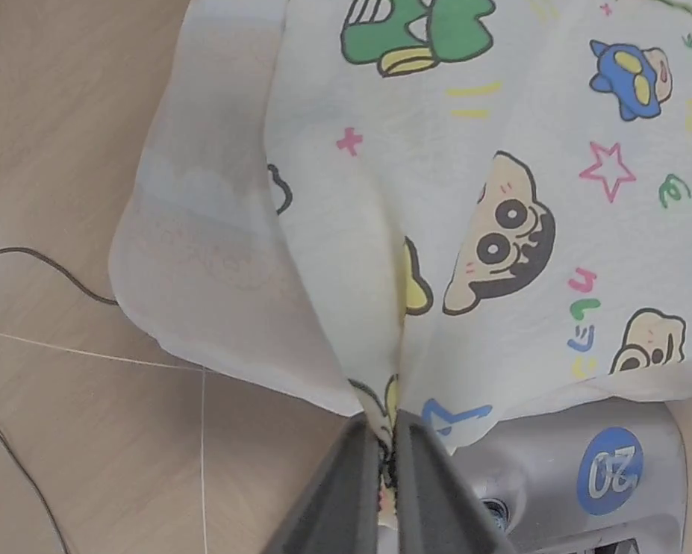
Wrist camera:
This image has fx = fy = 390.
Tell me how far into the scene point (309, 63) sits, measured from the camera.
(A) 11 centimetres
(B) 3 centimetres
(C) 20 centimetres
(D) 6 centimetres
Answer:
A
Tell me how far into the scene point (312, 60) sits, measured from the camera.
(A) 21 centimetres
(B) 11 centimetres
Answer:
B
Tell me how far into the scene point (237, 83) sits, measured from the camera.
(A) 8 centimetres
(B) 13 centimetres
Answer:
B
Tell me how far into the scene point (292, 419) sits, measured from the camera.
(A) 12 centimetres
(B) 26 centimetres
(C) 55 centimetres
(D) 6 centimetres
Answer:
C
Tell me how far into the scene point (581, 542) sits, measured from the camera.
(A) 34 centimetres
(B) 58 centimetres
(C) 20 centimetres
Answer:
A
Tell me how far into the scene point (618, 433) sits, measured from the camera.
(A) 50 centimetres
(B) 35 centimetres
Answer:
B
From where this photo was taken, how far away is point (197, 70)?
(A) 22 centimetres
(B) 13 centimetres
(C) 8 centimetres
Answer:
B
